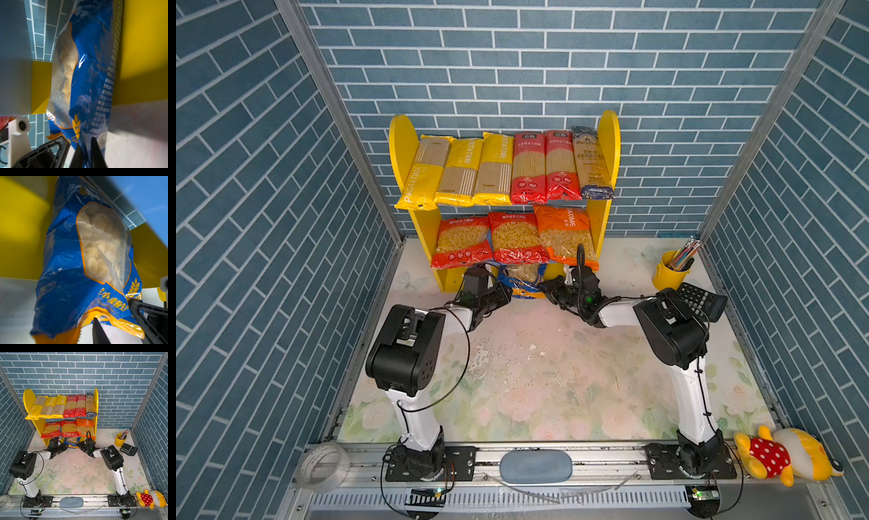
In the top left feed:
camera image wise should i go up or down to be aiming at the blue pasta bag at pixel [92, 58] Up
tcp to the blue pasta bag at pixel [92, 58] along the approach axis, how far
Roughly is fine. ~0.03 meters
